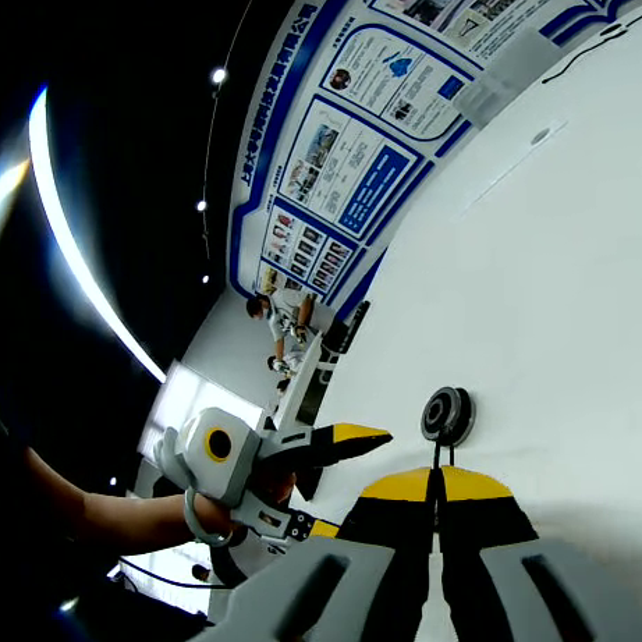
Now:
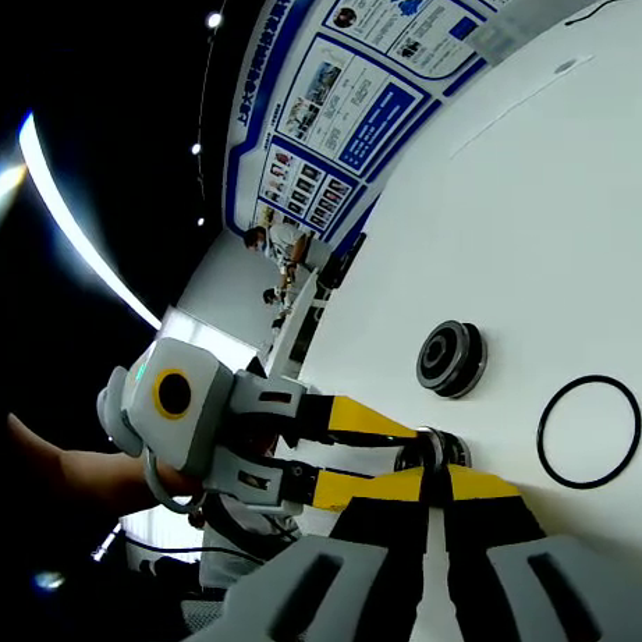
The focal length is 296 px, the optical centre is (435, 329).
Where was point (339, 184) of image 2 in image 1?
[339, 247]
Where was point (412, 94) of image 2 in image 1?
[406, 156]
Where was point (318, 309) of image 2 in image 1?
[323, 372]
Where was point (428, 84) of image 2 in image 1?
[420, 145]
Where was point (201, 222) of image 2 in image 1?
[205, 279]
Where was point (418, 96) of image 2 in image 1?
[412, 158]
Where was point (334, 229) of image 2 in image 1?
[336, 291]
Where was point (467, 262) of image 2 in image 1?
[459, 335]
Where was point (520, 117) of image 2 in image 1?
[502, 192]
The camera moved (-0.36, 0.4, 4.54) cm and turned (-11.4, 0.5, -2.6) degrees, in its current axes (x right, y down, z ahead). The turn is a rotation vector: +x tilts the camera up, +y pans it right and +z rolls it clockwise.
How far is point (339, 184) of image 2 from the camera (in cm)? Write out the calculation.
Same point in image 1: (339, 247)
Lens distortion: too large to triangulate
Estimated depth ≈ 258.2 cm
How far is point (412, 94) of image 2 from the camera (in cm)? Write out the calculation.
Same point in image 1: (406, 156)
Lens distortion: too large to triangulate
Estimated depth ≈ 162.9 cm
